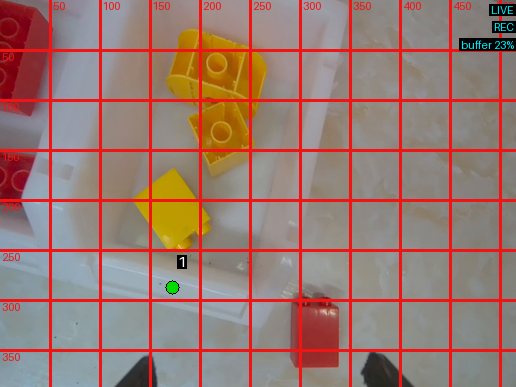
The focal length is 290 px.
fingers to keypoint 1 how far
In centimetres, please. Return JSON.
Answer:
{"estimate_cm": 9.3}
